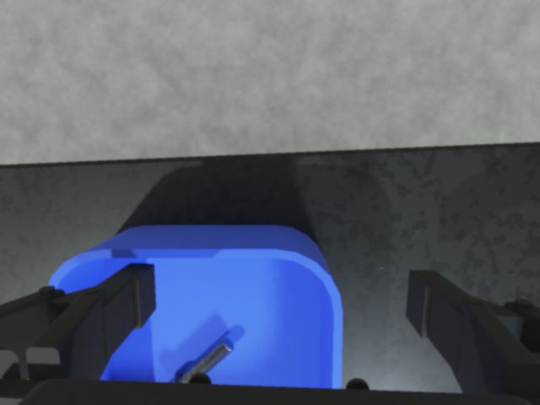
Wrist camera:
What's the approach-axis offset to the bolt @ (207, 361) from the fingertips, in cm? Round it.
About 2 cm

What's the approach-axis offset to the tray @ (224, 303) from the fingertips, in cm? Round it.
About 3 cm

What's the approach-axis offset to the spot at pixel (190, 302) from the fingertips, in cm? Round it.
About 3 cm

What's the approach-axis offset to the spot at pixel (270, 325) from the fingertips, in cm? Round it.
About 3 cm

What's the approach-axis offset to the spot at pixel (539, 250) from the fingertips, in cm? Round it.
About 4 cm

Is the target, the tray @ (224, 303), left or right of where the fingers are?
Left

